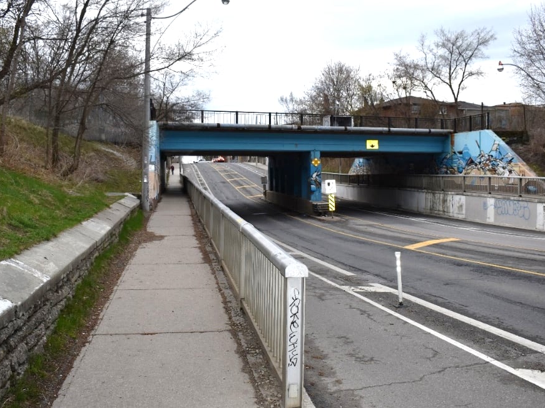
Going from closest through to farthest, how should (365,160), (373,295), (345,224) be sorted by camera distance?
(373,295), (345,224), (365,160)

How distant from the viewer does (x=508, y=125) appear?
1564 inches

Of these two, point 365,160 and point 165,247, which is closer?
point 165,247

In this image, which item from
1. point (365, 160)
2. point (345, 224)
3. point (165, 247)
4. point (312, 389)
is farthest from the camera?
point (365, 160)

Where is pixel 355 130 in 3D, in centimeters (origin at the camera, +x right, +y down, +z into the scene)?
(564, -497, 3584)

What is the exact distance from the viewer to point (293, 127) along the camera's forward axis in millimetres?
34682

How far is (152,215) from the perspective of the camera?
22.7 m

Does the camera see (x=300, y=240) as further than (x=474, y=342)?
Yes

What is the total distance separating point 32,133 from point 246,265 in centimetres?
3037

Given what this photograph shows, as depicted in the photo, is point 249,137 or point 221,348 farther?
point 249,137

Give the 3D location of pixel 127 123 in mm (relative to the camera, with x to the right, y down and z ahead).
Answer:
(-6184, -3453, 22277)

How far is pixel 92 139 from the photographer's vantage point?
160 feet

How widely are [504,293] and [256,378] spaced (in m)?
6.75

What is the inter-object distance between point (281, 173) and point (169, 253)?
3447cm

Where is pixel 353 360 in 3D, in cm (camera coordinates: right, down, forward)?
(96, 187, 631)

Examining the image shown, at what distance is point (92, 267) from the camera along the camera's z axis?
9082mm

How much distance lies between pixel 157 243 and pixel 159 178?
2684 centimetres

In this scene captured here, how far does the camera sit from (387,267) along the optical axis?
1359cm

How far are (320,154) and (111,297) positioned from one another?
3038 centimetres

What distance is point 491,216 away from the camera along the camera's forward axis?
28157 millimetres

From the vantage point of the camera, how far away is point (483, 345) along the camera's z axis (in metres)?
6.86

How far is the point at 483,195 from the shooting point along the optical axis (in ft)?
95.6

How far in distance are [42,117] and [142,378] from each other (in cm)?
3843
